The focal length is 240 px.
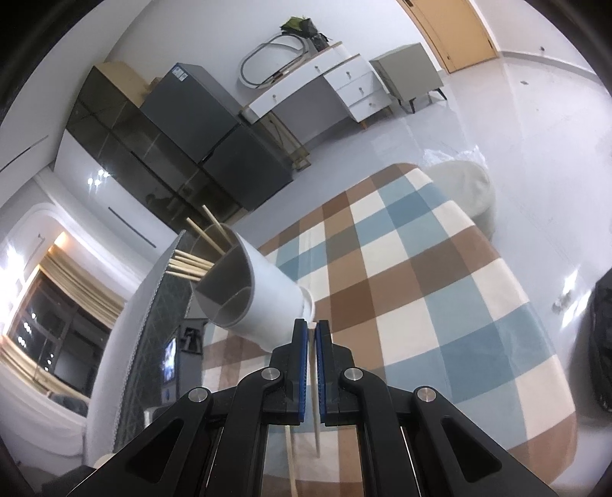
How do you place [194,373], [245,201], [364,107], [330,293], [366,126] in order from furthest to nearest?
[245,201], [366,126], [364,107], [330,293], [194,373]

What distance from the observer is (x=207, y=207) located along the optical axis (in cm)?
202.0

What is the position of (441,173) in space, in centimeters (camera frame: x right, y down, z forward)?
(37.3, -26.5, 56.9)

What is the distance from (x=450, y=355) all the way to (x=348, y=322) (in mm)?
138

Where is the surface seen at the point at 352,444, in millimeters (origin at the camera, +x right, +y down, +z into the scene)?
(42, 186, 191)

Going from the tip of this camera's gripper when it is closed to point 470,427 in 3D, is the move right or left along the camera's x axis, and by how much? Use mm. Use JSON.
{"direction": "right", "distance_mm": 44}

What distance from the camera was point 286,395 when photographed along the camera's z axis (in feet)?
0.232

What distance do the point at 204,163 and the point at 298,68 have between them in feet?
3.370

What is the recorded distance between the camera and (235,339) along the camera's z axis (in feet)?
1.401

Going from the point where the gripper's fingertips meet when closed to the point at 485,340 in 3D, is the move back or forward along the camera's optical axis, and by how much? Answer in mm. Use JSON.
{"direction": "forward", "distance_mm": 44}

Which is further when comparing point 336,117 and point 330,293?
point 336,117

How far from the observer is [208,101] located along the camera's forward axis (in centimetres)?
127.0

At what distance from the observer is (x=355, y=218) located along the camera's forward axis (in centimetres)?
41.4

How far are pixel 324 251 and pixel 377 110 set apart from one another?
1.660 metres

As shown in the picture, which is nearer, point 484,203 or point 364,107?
point 484,203

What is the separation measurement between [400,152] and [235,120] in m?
1.163

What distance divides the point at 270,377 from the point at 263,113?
1819mm

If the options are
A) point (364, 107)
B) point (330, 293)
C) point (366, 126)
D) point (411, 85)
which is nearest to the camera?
point (330, 293)

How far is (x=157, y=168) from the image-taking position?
1.655 meters

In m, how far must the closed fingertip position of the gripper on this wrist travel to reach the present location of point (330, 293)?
0.219

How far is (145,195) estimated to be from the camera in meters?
1.820

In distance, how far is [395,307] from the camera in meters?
0.264

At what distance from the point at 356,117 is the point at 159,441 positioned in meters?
1.936

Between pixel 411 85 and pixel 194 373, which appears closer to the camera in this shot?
pixel 194 373

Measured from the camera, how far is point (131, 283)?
7.667 ft

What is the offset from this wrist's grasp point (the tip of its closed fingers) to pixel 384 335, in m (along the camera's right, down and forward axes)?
(0.082, 0.043, 0.123)

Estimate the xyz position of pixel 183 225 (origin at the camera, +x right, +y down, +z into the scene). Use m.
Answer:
(-1.302, -0.405, 2.121)
